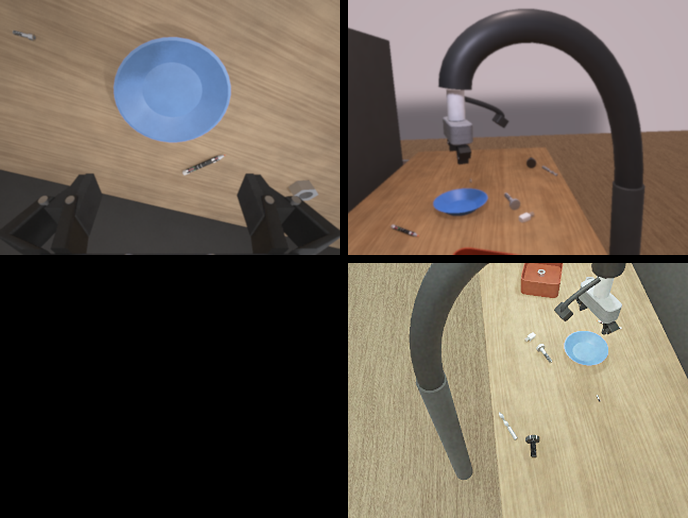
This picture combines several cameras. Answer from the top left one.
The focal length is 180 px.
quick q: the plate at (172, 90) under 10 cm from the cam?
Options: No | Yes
No
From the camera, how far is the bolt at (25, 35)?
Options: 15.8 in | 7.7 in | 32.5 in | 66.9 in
7.7 in
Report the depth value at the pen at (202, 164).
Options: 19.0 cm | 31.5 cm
31.5 cm
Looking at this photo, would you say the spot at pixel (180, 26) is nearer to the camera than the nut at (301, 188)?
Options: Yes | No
Yes
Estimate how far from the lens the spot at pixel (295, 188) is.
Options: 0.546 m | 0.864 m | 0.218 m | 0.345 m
0.345 m
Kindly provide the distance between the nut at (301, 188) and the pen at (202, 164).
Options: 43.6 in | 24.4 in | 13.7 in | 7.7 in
7.7 in
